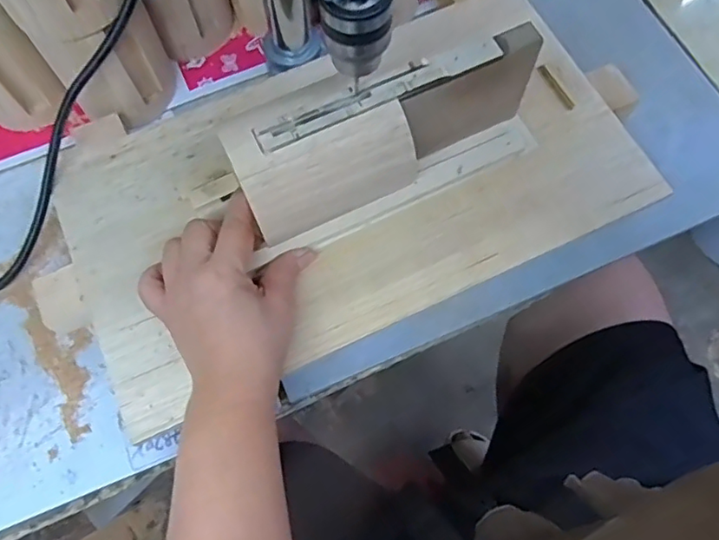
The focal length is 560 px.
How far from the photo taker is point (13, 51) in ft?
1.289

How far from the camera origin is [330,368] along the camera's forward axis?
386 mm

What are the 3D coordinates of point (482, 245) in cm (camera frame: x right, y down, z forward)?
(8.2, -1.6, 38.2)

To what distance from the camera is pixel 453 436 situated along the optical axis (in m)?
0.854

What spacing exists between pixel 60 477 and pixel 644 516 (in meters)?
0.335

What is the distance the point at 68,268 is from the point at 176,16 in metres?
0.207

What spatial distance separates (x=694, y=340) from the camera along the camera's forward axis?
3.603 ft

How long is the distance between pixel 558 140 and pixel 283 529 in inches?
12.19

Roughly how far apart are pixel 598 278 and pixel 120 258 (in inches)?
17.09

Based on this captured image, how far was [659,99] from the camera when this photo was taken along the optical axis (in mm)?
459

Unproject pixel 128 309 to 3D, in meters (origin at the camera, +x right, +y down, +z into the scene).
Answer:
(-0.153, 0.026, 0.368)

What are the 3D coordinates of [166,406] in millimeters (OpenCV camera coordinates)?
(-120, 85, 345)

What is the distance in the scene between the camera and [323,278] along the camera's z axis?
0.370 m

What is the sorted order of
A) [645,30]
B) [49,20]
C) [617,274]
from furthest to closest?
1. [617,274]
2. [645,30]
3. [49,20]

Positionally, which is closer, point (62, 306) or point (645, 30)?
point (62, 306)

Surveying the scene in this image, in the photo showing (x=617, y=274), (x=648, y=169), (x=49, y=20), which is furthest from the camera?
(x=617, y=274)

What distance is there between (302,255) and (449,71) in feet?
0.461

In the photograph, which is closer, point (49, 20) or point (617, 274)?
point (49, 20)

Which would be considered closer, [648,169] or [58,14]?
[58,14]

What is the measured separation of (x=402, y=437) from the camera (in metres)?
1.055

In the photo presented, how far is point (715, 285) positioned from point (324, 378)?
3.411 feet

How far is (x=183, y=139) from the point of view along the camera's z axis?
0.412 meters

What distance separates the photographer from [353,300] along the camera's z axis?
0.367 m
